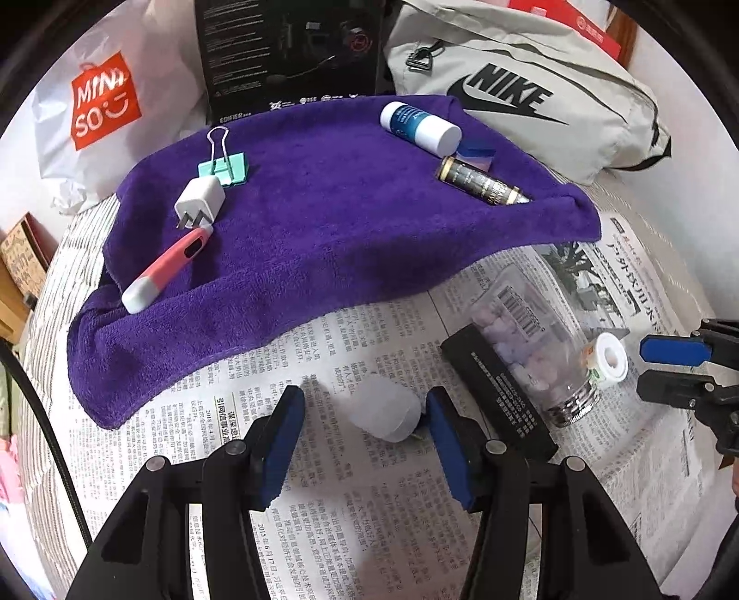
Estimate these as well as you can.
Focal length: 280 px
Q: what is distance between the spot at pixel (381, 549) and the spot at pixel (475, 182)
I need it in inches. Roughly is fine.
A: 9 in
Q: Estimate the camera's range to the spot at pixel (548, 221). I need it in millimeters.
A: 160 mm
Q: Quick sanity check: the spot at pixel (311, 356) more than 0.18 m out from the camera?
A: Nope
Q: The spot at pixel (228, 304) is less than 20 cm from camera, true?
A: Yep
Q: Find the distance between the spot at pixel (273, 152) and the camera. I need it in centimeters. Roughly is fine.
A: 22 cm
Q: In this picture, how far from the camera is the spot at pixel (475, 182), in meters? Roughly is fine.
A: 0.18 m
